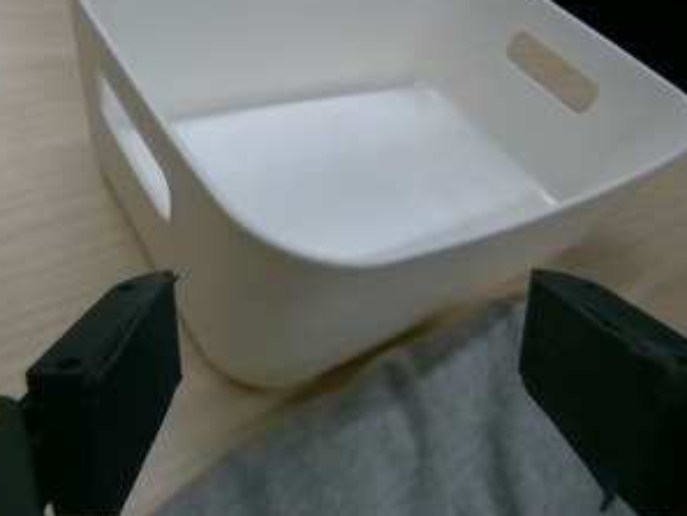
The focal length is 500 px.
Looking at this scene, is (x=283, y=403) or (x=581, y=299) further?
(x=283, y=403)

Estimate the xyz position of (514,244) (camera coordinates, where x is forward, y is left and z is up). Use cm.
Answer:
(18.7, -6.2, 0.5)

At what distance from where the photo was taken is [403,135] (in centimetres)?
34.9

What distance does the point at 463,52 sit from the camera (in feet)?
1.19

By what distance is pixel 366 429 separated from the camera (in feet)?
0.56

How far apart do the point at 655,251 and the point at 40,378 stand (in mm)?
386

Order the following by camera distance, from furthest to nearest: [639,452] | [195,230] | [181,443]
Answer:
[181,443] → [195,230] → [639,452]

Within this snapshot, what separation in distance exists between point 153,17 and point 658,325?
0.25 meters

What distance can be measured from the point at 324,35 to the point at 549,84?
10.76 inches

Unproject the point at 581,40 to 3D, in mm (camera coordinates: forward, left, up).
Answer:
(306, -141, 129)

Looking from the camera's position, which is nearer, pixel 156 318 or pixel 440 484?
pixel 156 318

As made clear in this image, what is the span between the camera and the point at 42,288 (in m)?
0.20

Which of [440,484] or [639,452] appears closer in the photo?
[639,452]

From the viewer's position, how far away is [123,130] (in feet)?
0.67

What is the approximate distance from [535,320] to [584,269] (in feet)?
0.81

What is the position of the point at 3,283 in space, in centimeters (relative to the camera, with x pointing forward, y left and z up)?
(19.2, 13.7, -1.0)

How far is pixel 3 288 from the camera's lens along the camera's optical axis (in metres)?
0.19

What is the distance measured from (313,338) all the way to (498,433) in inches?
2.96

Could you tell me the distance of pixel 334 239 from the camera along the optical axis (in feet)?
0.87

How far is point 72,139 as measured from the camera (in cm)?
25.2

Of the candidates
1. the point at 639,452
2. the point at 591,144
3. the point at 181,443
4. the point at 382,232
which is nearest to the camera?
the point at 639,452

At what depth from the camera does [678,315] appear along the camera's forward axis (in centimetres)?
31.6

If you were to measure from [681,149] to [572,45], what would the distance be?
4.42 inches
